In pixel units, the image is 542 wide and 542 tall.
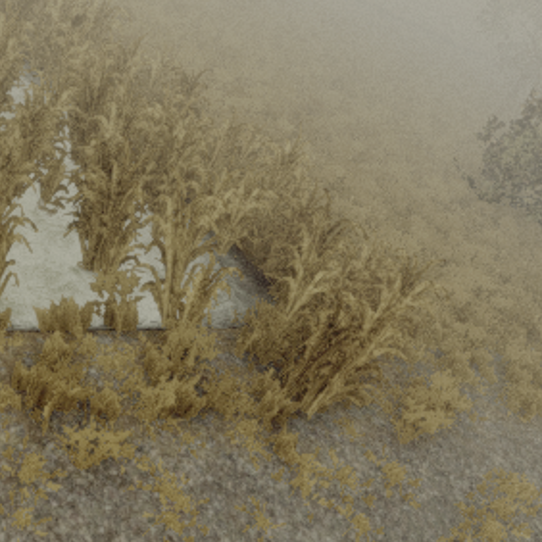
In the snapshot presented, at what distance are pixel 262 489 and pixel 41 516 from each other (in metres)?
2.29

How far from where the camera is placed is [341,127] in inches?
709

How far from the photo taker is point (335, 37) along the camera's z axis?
32.7 meters

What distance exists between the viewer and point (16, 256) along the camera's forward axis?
25.7 feet

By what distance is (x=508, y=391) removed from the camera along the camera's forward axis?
10.8 metres

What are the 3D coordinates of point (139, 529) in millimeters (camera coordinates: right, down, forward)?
(-1149, 2161, 5289)

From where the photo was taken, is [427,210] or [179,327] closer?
[179,327]

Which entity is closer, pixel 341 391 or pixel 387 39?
pixel 341 391

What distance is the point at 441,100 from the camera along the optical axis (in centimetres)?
2917

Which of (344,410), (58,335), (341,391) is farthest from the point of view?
(344,410)

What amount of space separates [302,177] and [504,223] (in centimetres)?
828

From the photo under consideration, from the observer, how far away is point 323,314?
7075 millimetres

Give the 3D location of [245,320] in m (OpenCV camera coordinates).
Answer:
(-0.43, 0.66, 8.80)

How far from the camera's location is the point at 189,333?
6.76 meters

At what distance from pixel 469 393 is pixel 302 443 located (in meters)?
3.82

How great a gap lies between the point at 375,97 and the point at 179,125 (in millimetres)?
16167

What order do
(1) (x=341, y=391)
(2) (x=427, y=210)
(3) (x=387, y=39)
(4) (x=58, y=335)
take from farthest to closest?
(3) (x=387, y=39) → (2) (x=427, y=210) → (1) (x=341, y=391) → (4) (x=58, y=335)

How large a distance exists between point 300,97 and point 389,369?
10.4m

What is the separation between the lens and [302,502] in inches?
258

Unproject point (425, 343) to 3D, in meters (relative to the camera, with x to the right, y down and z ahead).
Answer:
(2.34, 1.09, 10.57)

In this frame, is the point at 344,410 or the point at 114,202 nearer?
the point at 114,202
